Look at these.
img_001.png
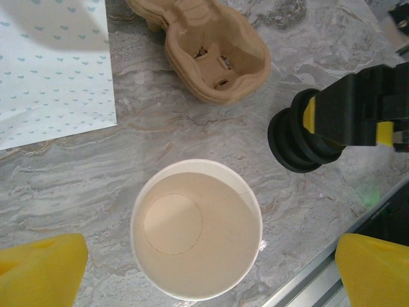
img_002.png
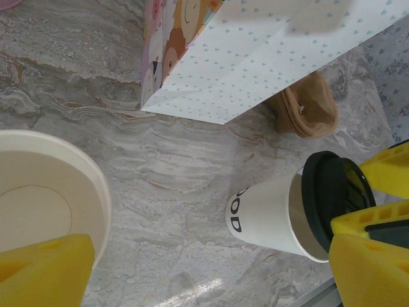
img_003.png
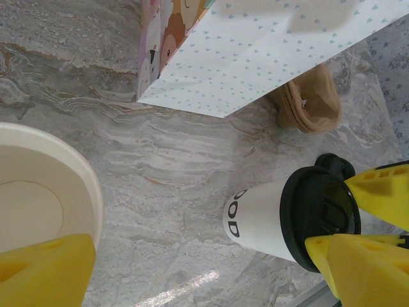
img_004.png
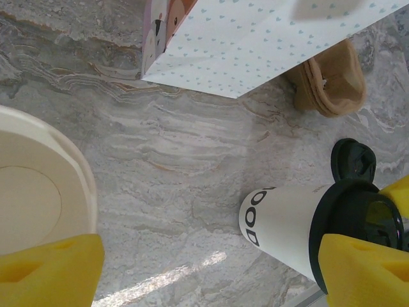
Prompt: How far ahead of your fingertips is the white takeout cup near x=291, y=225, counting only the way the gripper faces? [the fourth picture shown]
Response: That'd be 8.5 cm.

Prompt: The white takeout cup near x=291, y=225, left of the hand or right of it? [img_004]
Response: That's right.

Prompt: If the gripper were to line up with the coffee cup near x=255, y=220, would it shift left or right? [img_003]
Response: Right, no doubt.

